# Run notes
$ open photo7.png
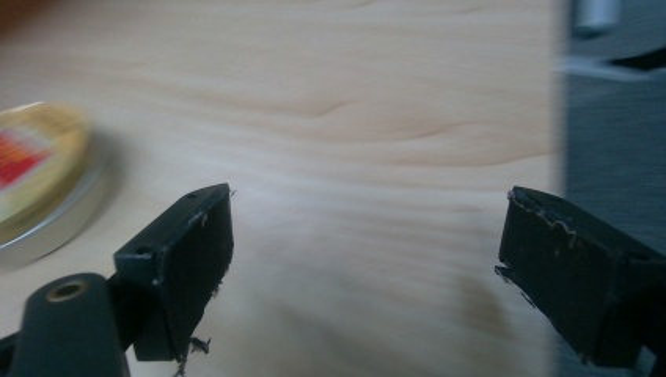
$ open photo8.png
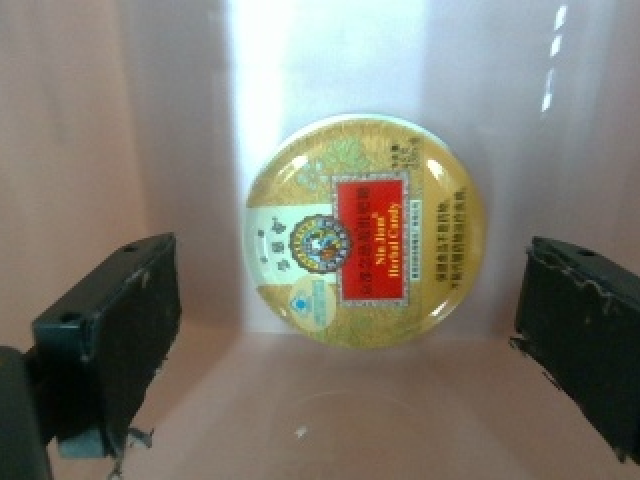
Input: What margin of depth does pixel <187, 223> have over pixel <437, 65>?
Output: 23 mm
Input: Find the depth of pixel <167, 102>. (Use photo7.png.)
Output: 182 mm
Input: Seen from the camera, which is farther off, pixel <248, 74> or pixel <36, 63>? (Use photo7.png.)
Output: pixel <36, 63>
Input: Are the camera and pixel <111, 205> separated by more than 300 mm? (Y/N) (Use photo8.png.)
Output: N
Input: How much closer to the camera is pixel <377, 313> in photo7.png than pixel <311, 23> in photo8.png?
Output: 23 mm
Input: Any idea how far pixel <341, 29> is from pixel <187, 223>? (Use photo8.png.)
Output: 82 mm
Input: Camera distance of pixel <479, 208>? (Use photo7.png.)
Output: 125 mm
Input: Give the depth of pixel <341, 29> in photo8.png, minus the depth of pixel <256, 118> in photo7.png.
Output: -36 mm
